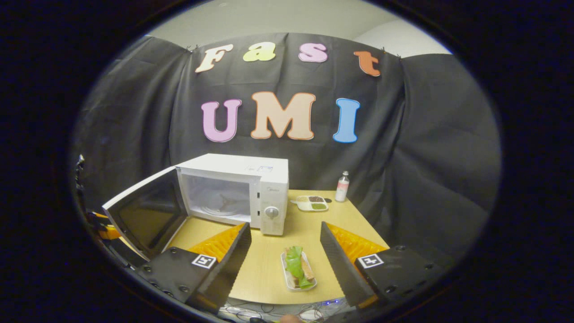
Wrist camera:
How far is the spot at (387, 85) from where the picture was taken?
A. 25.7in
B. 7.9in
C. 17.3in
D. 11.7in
A.
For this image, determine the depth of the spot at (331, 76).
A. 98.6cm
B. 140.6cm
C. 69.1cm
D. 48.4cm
C.
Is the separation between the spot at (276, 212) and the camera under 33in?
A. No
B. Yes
B.
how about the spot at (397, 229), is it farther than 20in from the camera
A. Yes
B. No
A.
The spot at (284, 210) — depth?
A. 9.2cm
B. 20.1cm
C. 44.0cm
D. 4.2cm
C.
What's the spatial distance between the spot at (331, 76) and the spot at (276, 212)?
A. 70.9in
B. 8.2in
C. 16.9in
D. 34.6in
D.
